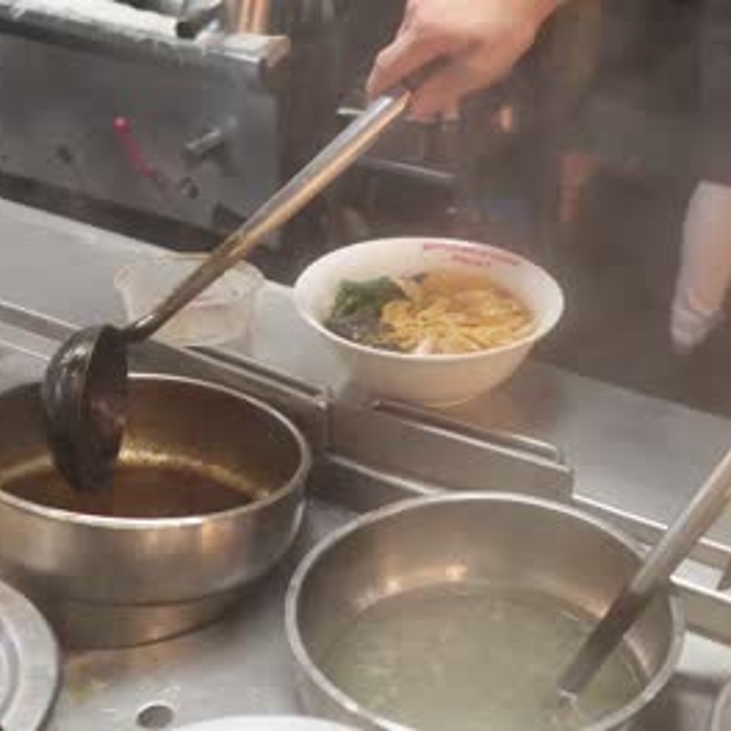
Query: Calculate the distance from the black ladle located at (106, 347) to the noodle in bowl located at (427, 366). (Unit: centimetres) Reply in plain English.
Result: Measured point to point, the black ladle located at (106, 347) and the noodle in bowl located at (427, 366) are 25.1 centimetres apart.
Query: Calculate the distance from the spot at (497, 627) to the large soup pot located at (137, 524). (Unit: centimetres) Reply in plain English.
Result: Measured point to point, the spot at (497, 627) and the large soup pot located at (137, 524) are 27.3 centimetres apart.
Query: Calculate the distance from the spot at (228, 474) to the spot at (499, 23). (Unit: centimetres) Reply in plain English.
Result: Measured point to point, the spot at (228, 474) and the spot at (499, 23) are 44.7 centimetres apart.
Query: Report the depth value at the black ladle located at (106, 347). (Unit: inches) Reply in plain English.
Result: The range from the camera to the black ladle located at (106, 347) is 55.2 inches.
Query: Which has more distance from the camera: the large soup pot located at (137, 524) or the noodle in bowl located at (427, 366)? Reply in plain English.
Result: Between the noodle in bowl located at (427, 366) and the large soup pot located at (137, 524), the more distant from the lens is the noodle in bowl.
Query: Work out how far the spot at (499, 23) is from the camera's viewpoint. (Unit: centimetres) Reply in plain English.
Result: Looking through the camera, the spot at (499, 23) is about 161.7 centimetres away.
